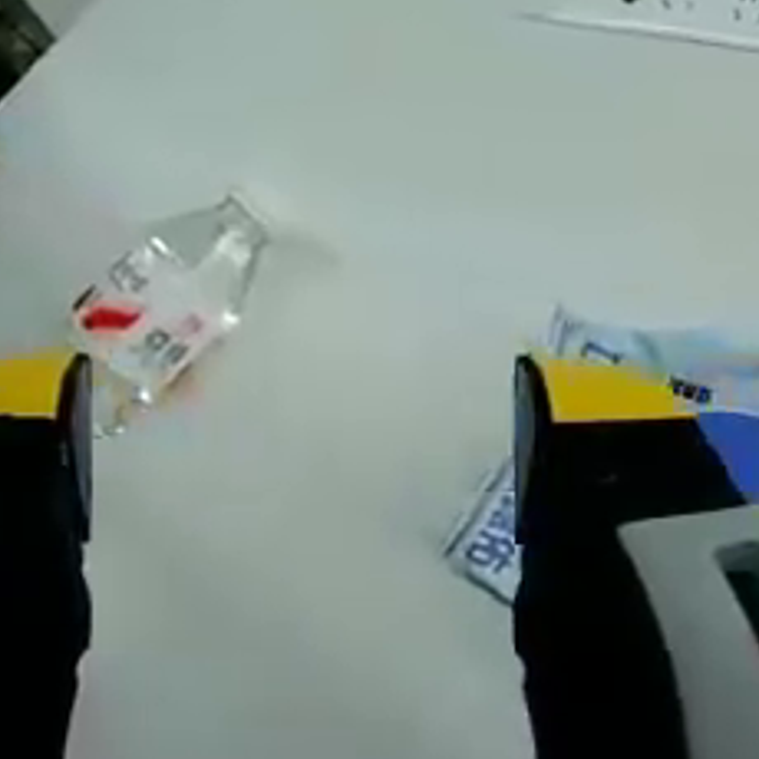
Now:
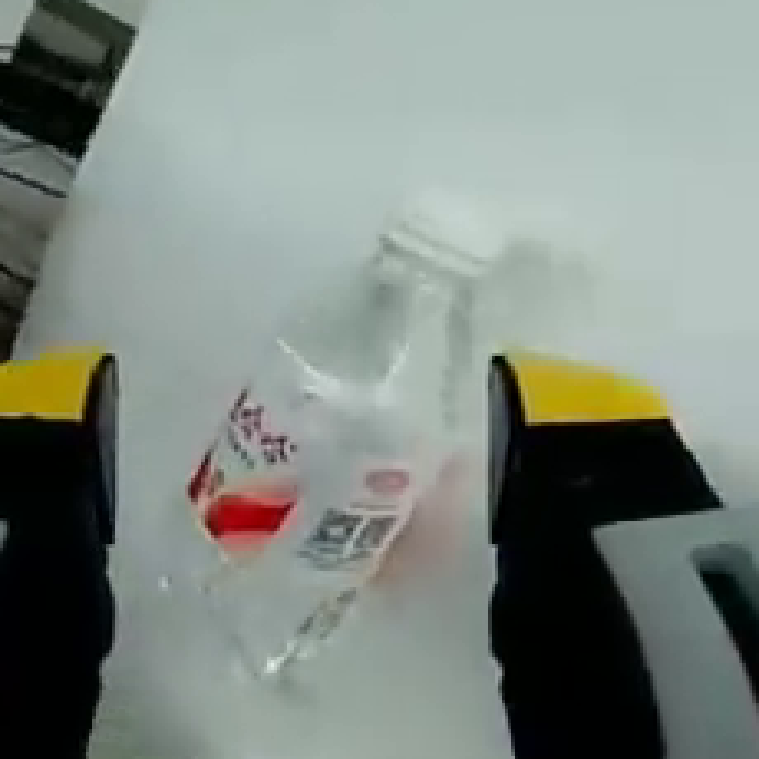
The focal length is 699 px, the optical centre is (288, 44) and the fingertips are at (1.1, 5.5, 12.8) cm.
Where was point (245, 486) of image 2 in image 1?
[114, 301]
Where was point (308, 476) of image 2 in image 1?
[151, 305]
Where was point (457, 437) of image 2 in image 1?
[236, 319]
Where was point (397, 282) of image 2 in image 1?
[229, 224]
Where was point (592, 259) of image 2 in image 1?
[337, 250]
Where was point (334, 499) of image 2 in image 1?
[161, 323]
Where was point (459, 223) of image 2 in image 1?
[269, 204]
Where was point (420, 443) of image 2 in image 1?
[216, 311]
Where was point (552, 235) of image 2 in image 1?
[316, 234]
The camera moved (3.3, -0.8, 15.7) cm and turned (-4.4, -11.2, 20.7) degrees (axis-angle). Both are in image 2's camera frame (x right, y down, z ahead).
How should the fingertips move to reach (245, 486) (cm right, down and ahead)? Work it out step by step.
Match in image 1: (114, 301)
Lens distortion: too large to triangulate
Depth by eye ≈ 15.1 cm
Right of the camera ≈ -1.1 cm
Down from the camera ≈ 11.2 cm
From the fingertips = (right, down, depth) - fingertips = (-1.1, 11.2, 15.1) - (1.1, 5.5, 12.8) = (-2.2, 5.7, 2.3) cm
Between the fingers? no
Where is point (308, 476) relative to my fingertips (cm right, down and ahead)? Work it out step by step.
Match in image 1: (151, 305)
Lens distortion: too large to triangulate
Depth by eye ≈ 14.4 cm
Right of the camera ≈ 0.5 cm
Down from the camera ≈ 10.4 cm
From the fingertips = (right, down, depth) - fingertips = (0.5, 10.4, 14.4) - (1.1, 5.5, 12.8) = (-0.6, 4.9, 1.6) cm
Between the fingers? no
